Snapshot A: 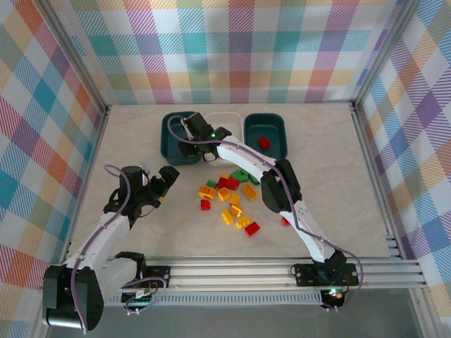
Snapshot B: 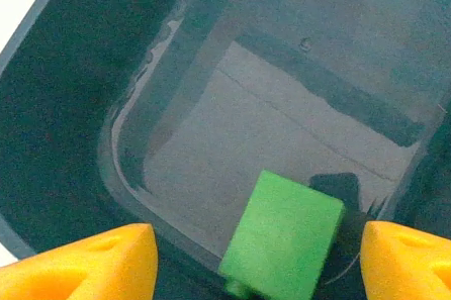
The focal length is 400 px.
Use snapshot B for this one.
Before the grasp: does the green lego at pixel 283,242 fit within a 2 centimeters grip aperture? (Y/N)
N.
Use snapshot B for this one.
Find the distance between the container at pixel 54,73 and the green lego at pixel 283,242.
About 10.9 centimeters.
